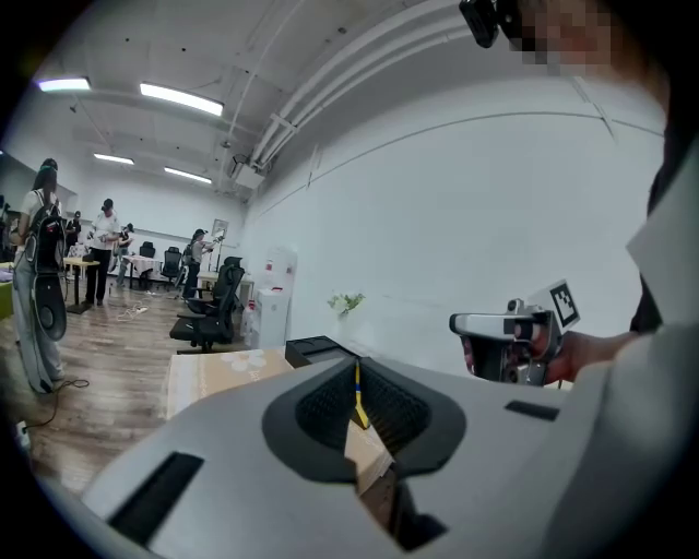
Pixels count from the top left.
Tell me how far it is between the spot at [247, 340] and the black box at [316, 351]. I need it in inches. Estimated: 75.2 inches.
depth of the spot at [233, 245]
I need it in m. Maybe 4.676 meters.
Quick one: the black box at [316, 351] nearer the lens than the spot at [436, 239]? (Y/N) Y
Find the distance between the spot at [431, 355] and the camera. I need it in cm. I'd estimate 69.6 centimeters.
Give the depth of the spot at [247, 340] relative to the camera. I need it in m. 1.933 meters or so.
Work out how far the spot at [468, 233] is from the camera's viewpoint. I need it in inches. Estimated at 25.7 inches.
